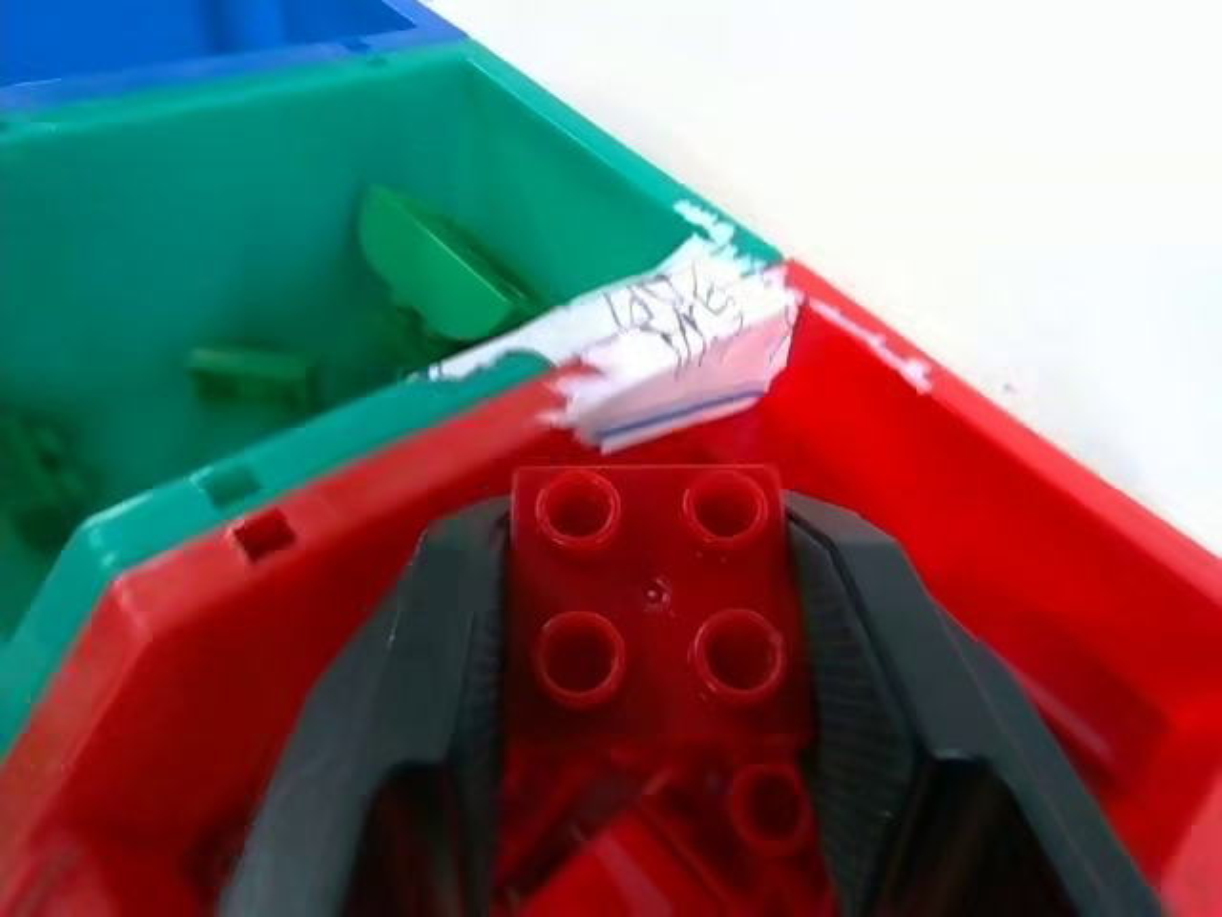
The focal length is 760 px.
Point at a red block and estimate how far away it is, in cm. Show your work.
Location: (655, 619)
Endpoints: (657, 467), (657, 740)
Size in pixels = 740 - 467 = 273 px
Real size ≈ 2.9 cm
Depth = focal length · real size / size in pixels = 760 · 2.9 / 273 = 8.1 cm
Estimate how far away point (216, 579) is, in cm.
9.3
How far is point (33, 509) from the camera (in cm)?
17.1
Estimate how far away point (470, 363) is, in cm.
12.4
